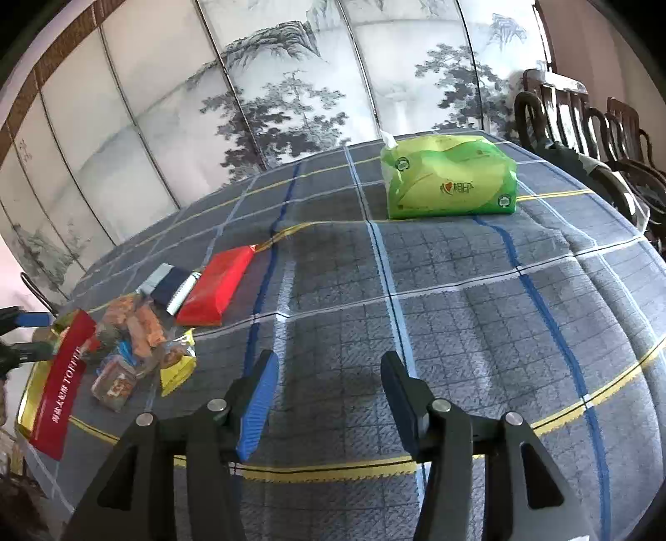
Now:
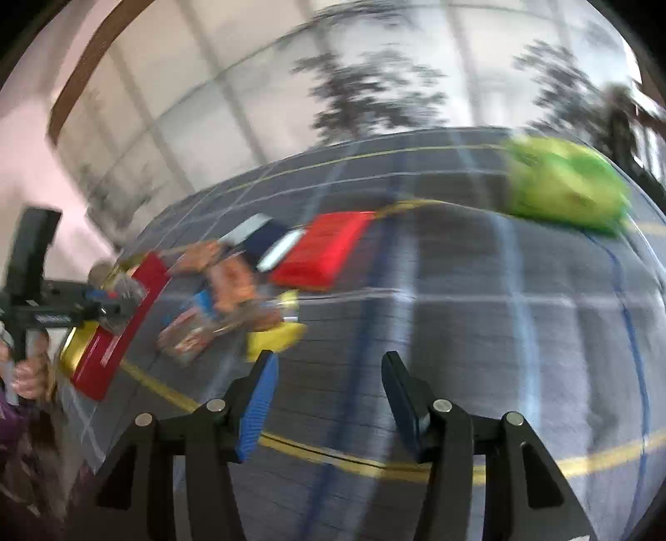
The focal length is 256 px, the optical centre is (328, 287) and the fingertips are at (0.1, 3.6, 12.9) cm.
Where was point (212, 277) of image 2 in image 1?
[130, 327]
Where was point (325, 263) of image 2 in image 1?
[216, 299]
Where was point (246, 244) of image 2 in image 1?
[155, 293]
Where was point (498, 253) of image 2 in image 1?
[370, 259]
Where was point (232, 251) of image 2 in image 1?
[145, 301]
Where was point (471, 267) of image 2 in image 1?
[344, 278]
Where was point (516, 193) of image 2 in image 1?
[393, 198]
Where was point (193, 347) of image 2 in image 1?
[121, 393]
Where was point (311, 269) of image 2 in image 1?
[205, 307]
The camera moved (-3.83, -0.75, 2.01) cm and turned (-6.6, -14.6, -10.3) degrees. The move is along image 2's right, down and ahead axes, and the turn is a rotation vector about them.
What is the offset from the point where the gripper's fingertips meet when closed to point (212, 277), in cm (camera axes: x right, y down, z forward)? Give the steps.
Match in image 1: (130, 327)
Lens distortion: too large to triangulate
Depth ≈ 24.2 cm
Right of the camera ≈ -11.9 cm
Down from the camera ≈ -1.0 cm
Offset = (right, down, depth) − fingertips = (-11.9, -1.0, 24.2) − (0.1, 3.6, 12.9) = (-12.0, -4.6, 11.3) cm
Is that point where the fingertips would close? no
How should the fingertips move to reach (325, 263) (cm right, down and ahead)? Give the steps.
Match in image 1: (216, 299)
Lens distortion: too large to triangulate
Depth ≈ 20.4 cm
Right of the camera = (x − centre x) × depth / focal length = (325 − 328) × 20.4 / 256 = -0.2 cm
Down from the camera = (y − centre y) × depth / focal length = (263 − 287) × 20.4 / 256 = -1.9 cm
Offset = (right, down, depth) − fingertips = (-0.2, -1.9, 20.4) − (0.1, 3.6, 12.9) = (-0.3, -5.5, 7.5) cm
Is that point where the fingertips would close? no
